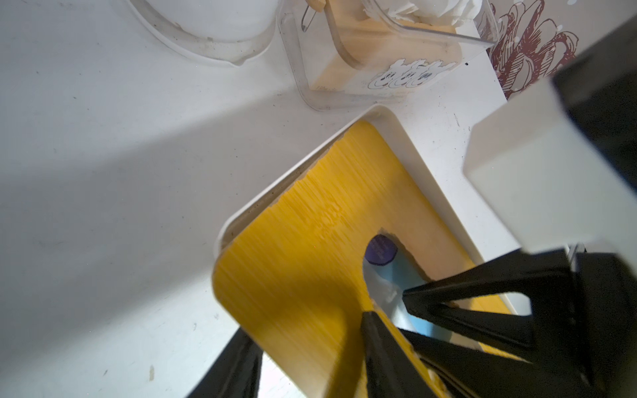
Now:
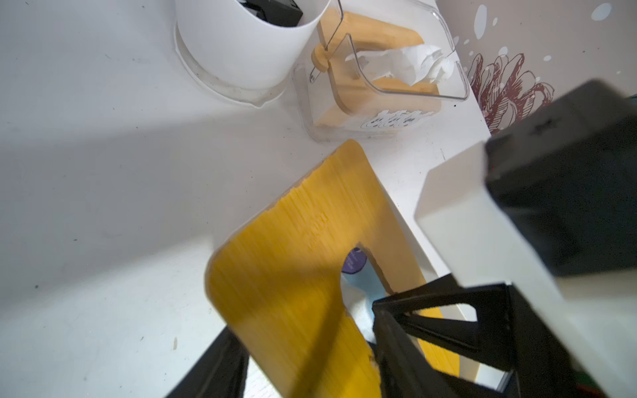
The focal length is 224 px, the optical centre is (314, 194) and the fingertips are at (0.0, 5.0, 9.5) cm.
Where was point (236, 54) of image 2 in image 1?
out of view
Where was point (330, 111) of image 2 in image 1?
[330, 68]
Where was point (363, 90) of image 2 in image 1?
[371, 35]
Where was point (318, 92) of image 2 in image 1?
[312, 48]
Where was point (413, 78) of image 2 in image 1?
[442, 6]
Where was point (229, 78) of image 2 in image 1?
[197, 27]
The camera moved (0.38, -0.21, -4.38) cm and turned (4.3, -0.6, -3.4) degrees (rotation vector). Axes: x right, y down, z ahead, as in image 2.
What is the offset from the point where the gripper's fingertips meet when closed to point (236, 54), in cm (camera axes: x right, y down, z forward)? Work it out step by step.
Same point in image 1: out of view, so can't triangulate
Estimated depth ≈ 17.8 cm
Right of the camera ≈ -6.2 cm
Down from the camera ≈ -10.4 cm
From the fingertips = (right, down, depth) - fingertips = (-6.2, -10.4, 17.8) - (0.0, 5.0, 9.5) = (-6.2, -15.4, 8.3) cm
Between the fingers? no
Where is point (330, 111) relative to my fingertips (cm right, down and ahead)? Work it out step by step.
Same point in image 1: (330, 68)
Lens distortion: small
With the camera's turn undone = (330, 68) rotated by (-4.3, 0.6, 3.4) degrees = (338, 90)
Shift in y = 90 - 111 = -21 px
Pixels from centre = 90 - 194 = -104 px
Depth = (focal length · move down - pixels from centre · move ahead) / shift = (224 · (-0.21) - (-104) · (-4.38)) / (-21) = (-47.04 - 455.52) / (-21) = -502.56 / (-21) = 23.9 cm
Right of the camera ≈ 1.7 cm
Down from the camera ≈ -8.3 cm
From the fingertips = (right, down, depth) - fingertips = (1.7, -8.3, 23.9) - (0.0, 5.0, 9.5) = (1.7, -13.3, 14.4) cm
Between the fingers? no
